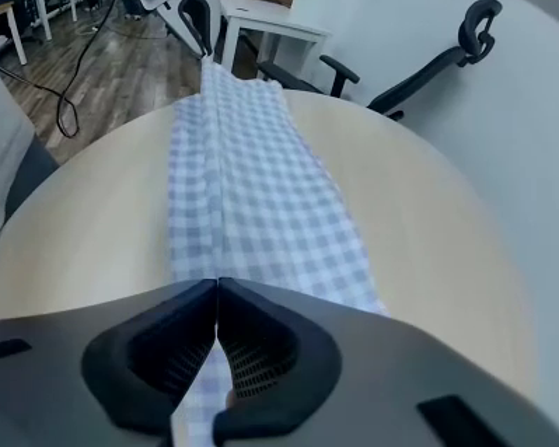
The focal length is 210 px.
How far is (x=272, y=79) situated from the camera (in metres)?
0.620

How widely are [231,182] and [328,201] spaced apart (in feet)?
0.394

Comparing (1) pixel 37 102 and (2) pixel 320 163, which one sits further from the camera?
(1) pixel 37 102

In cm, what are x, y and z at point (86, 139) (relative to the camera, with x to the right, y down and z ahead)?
(-112.9, -45.7, 85.1)

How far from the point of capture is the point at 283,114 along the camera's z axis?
0.329 metres

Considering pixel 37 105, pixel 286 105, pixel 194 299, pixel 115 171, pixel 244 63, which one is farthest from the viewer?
pixel 244 63

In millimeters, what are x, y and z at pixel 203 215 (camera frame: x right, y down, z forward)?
(-72, -7, 199)

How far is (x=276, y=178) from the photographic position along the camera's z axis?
253 mm

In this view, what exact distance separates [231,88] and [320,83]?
4.134 ft

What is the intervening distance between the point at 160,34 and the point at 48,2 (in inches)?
120.49

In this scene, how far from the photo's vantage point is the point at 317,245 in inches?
9.03

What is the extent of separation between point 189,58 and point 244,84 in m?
2.161

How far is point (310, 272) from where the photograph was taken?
211 millimetres

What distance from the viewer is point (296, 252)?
0.707 ft

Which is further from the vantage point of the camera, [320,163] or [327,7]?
[327,7]

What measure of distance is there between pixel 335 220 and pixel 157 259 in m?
0.193

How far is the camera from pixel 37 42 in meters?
0.926

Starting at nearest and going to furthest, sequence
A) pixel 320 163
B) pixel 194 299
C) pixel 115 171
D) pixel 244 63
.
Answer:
pixel 194 299 → pixel 115 171 → pixel 320 163 → pixel 244 63

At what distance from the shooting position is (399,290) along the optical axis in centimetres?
24.5

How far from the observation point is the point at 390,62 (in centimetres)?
88.1

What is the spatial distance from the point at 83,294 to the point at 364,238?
0.945 ft

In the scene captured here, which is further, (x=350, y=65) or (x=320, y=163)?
(x=350, y=65)

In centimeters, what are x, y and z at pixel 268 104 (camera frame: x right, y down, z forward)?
(-1.1, -20.0, 32.7)
